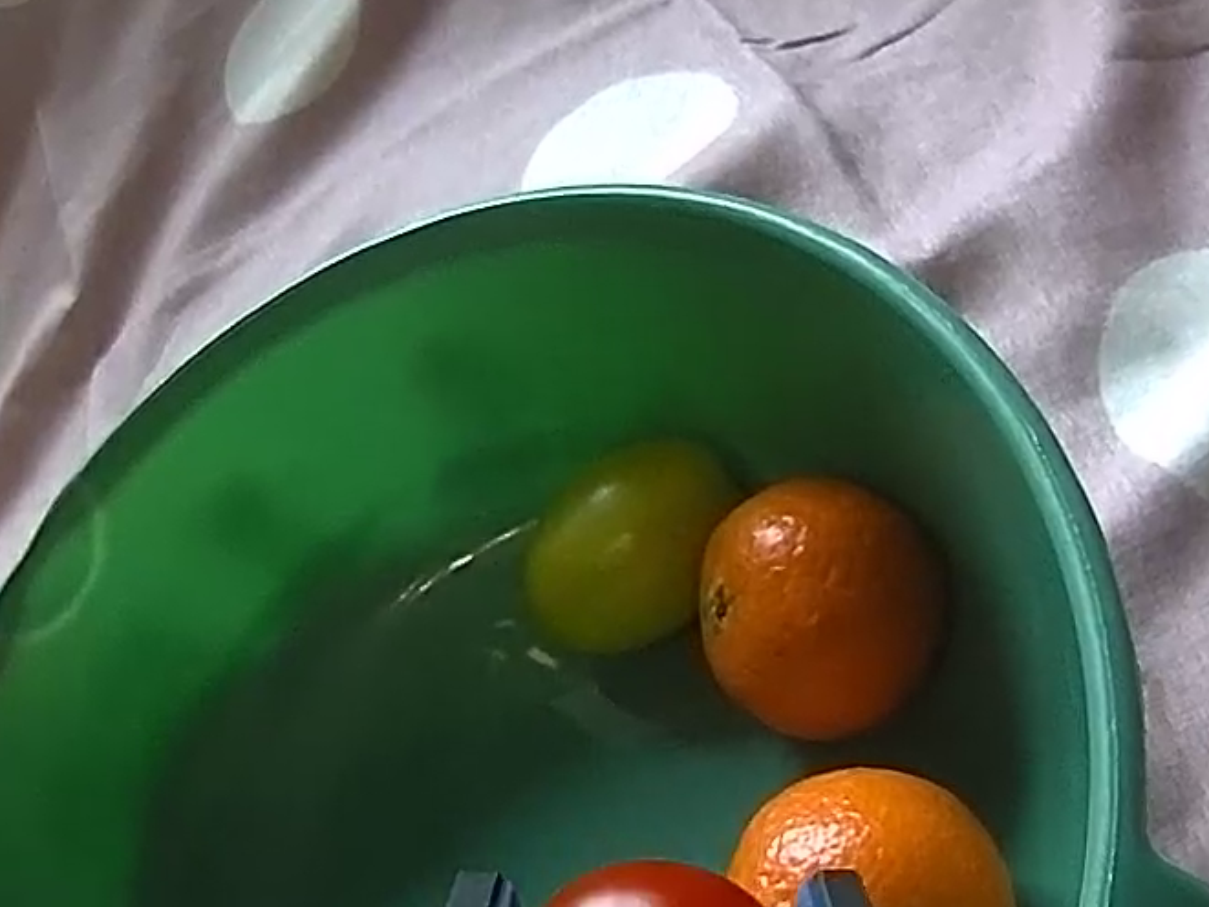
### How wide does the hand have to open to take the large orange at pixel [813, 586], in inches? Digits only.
1.5

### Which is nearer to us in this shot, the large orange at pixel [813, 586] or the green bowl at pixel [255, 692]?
large orange

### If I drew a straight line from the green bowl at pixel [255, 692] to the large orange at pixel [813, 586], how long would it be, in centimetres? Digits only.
13.0

